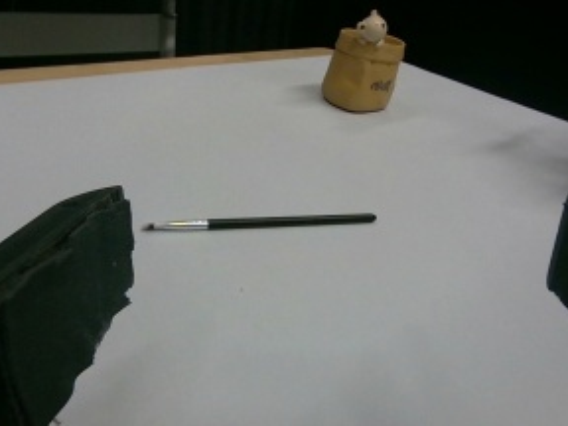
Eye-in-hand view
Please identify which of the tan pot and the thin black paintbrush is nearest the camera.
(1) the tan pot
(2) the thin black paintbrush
2

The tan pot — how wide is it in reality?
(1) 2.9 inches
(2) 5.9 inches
1

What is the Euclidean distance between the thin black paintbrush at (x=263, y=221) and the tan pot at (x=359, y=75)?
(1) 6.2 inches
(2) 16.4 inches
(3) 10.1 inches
3

